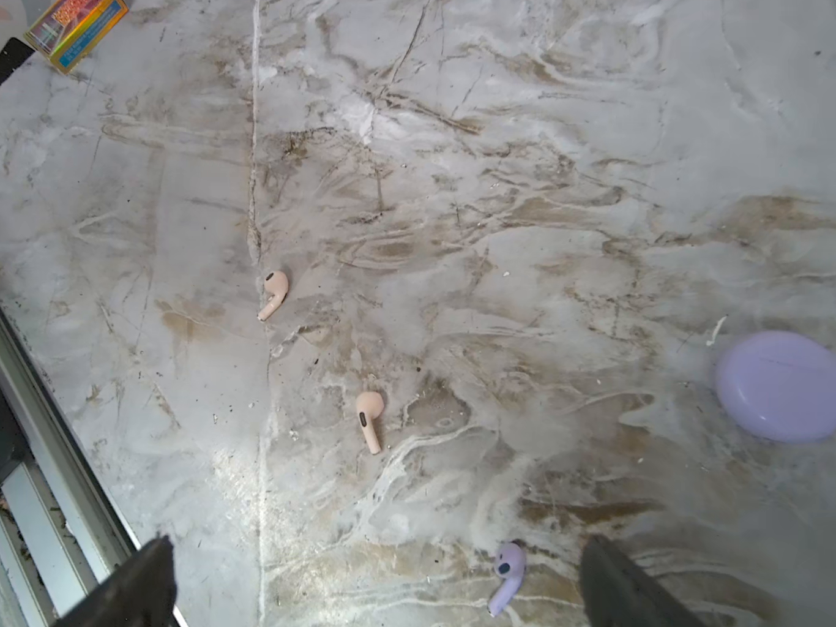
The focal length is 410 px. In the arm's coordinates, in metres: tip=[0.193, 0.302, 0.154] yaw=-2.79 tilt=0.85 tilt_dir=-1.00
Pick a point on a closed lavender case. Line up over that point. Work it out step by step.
Closed lavender case: at (783, 386)
Where the gripper would land: (437, 518)
Offset right in the picture ≈ 0.164 m
Offset up in the picture ≈ 0.054 m
Picture right, in the arm's axes = (cos(yaw), sin(yaw)) = (cos(-2.79), sin(-2.79)) = (-0.939, -0.344)
Picture up, in the arm's axes = (-sin(yaw), cos(yaw)) = (0.344, -0.939)
Move = offset right × picture right + offset up × picture up = 0.164 × (-0.939, -0.344) + 0.054 × (0.344, -0.939) = (-0.135, -0.107) m
Target = tip + move = (0.193, 0.302) + (-0.135, -0.107) = (0.058, 0.195) m
Length of the move = √((-0.135)² + (-0.107)²) = 0.172 m
Lined up to begin with (within 0.02 m)? 0.172 ≥ 0.02, so no
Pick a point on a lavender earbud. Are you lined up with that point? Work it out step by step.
Lavender earbud: at (507, 572)
Where the gripper would land: (437, 518)
Offset right in the picture ≈ 0.033 m
Offset up in the picture ≈ -0.022 m
Picture right, in the arm's axes = (cos(yaw), sin(yaw)) = (cos(-2.79), sin(-2.79)) = (-0.939, -0.344)
Picture up, in the arm's axes = (-sin(yaw), cos(yaw)) = (0.344, -0.939)
Move = offset right × picture right + offset up × picture up = 0.033 × (-0.939, -0.344) + (-0.022) × (0.344, -0.939) = (-0.039, 0.009) m
Target = tip + move = (0.193, 0.302) + (-0.039, 0.009) = (0.154, 0.311) m
Length of the move = √((-0.039)² + 0.009²) = 0.040 m
Lined up (within 0.02 m)? 0.040 ≥ 0.02, so no
